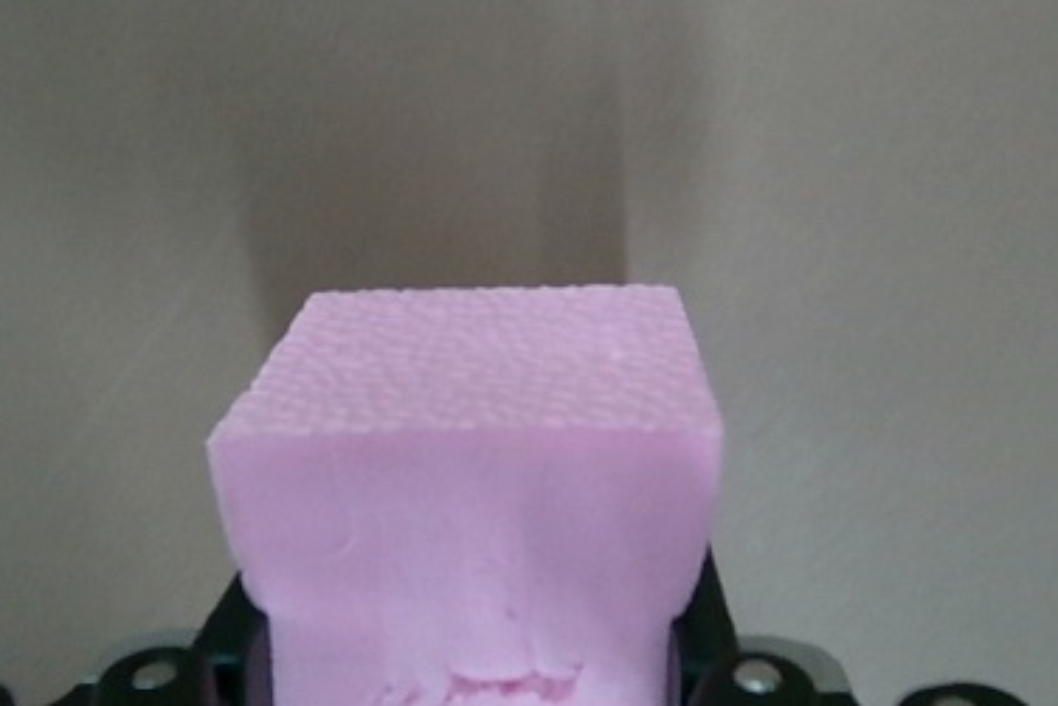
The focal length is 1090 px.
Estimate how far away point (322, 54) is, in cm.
20.5
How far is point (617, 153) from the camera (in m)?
0.209
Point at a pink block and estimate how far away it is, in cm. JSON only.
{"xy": [465, 479], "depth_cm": 12.0}
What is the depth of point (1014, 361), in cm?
21.7
